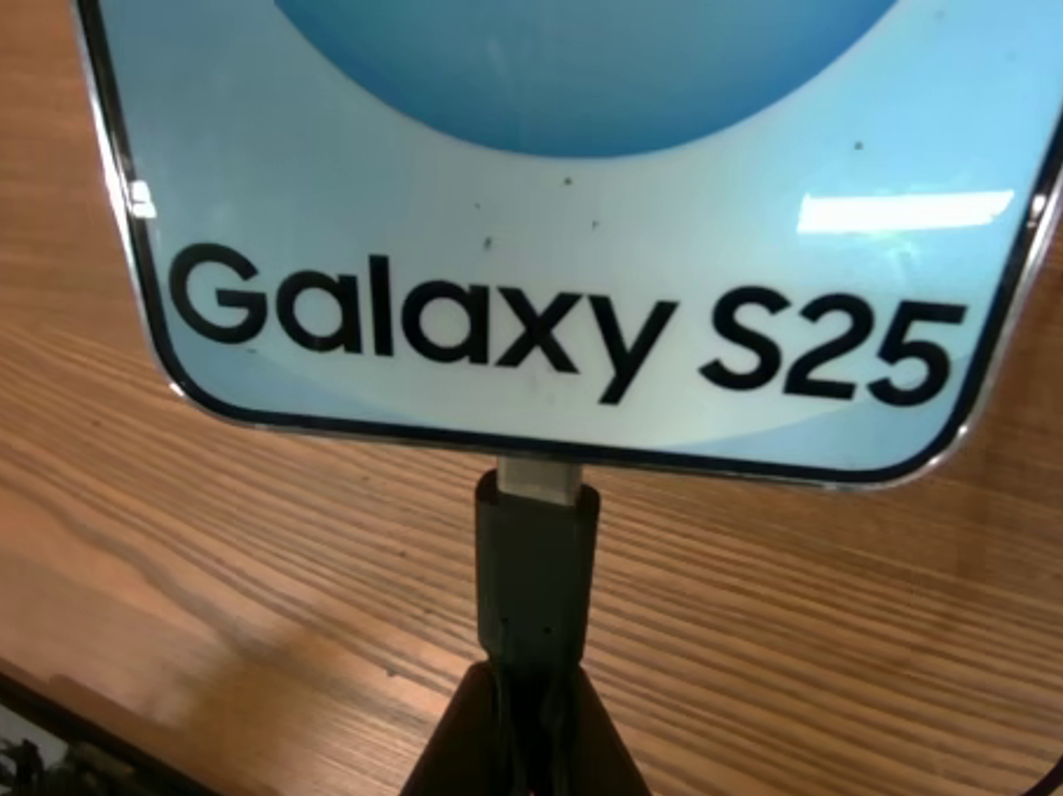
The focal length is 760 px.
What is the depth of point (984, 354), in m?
0.058
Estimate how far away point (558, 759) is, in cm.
7.0
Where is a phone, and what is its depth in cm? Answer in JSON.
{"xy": [633, 232], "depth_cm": 5.7}
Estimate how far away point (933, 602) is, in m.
0.289
